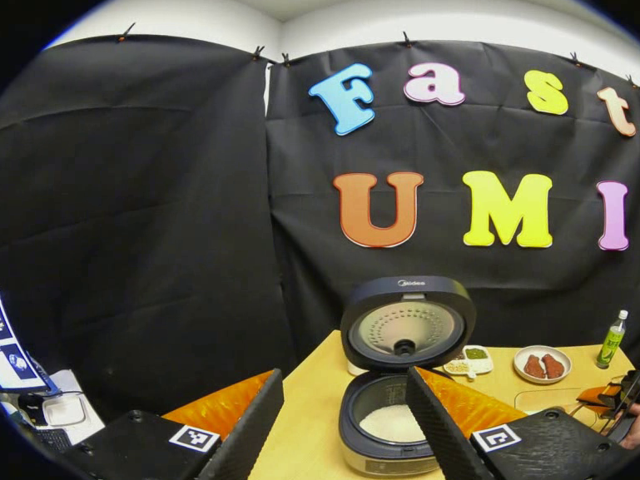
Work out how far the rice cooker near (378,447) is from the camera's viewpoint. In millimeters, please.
Its depth is about 256 millimeters.
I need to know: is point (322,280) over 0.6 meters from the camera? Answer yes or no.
Yes
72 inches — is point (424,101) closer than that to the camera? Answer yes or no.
Yes
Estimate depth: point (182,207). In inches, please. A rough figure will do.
I'd estimate 30 inches.
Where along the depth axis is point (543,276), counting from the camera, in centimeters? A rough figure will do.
Maybe 67 centimeters.
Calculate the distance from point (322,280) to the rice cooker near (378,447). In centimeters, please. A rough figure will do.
~79 centimeters
